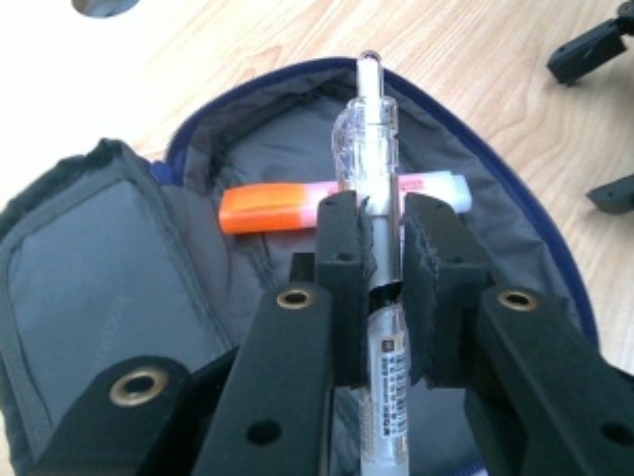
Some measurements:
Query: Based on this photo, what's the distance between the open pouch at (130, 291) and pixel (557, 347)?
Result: roughly 18 centimeters
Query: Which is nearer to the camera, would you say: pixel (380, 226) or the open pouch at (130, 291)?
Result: pixel (380, 226)
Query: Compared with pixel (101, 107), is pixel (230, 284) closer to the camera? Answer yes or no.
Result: yes
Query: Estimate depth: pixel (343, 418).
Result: roughly 19 centimeters
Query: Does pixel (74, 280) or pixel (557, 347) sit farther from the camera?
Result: pixel (74, 280)
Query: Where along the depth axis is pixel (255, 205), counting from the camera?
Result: roughly 22 centimeters
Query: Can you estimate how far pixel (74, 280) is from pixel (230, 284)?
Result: roughly 7 centimeters
